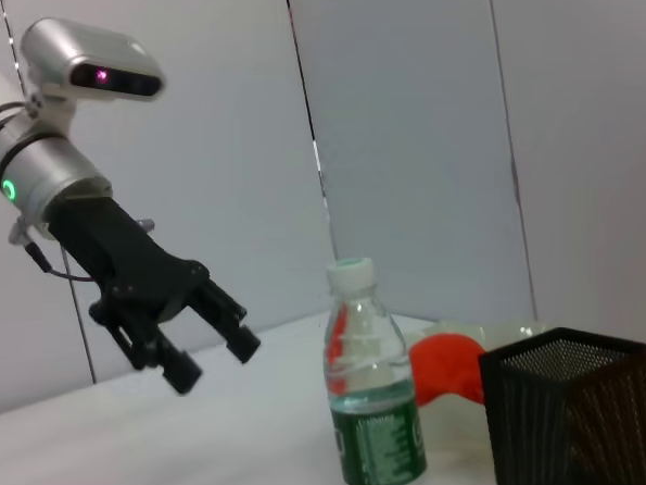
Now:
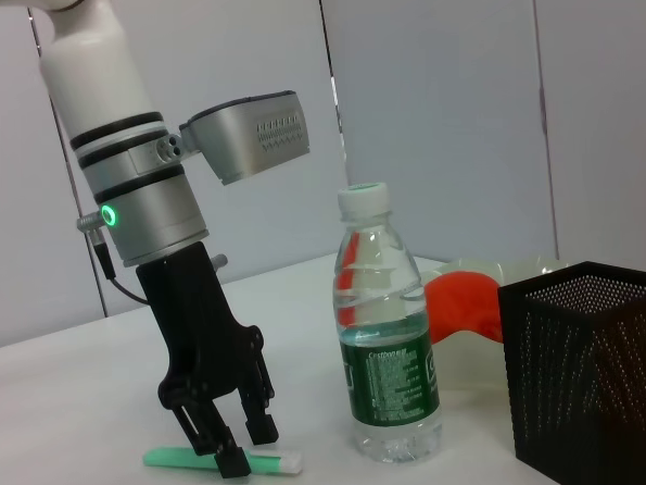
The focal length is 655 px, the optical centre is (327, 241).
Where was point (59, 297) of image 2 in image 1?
[48, 365]
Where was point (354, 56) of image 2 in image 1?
[336, 125]
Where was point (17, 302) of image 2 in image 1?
[7, 371]
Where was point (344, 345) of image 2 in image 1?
[335, 412]
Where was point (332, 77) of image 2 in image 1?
[314, 141]
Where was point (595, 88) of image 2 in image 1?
[562, 159]
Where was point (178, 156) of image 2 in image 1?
moved
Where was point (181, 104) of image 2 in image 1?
[171, 174]
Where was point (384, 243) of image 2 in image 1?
[371, 314]
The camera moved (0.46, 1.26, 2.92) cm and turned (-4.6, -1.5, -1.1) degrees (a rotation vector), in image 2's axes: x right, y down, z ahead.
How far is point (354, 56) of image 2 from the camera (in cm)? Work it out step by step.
Match in image 1: (336, 125)
Lens distortion: small
Corrected for the turn = (336, 125) rotated by (4.6, 1.5, 1.1) degrees = (356, 70)
Parallax in y = 70 - 56 = 14 px
Pixels from centre = 70 - 241 = -171 px
Depth = (focal length * move down - pixels from centre * move ahead) / parallax = (655 * 1.26 - (-171) * 2.92) / 14 = (825.3 - (-499.32)) / 14 = 1324.62 / 14 = 94.6 cm
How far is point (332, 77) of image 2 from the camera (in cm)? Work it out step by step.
Match in image 1: (314, 141)
Lens distortion: small
Corrected for the turn = (314, 141) rotated by (4.6, 1.5, 1.1) degrees = (334, 86)
Parallax in y = 86 - 77 = 9 px, too small to triangulate
Depth ≈ 102.2 cm
